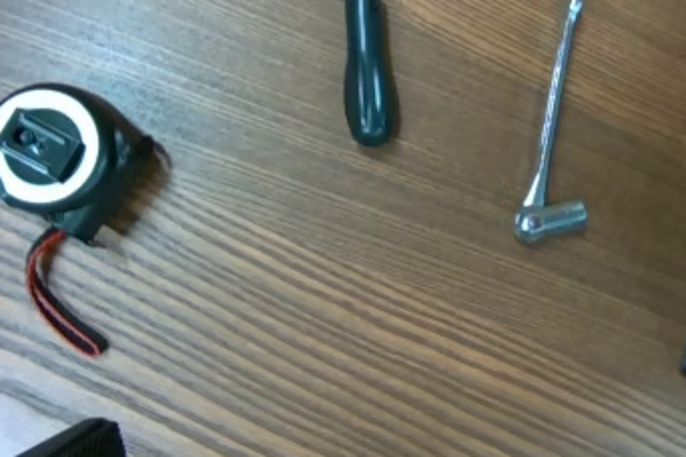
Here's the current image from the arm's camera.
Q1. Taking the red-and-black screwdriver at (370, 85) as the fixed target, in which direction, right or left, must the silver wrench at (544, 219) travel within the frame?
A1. Left

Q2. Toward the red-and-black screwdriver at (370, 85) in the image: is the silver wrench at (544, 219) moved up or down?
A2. Up

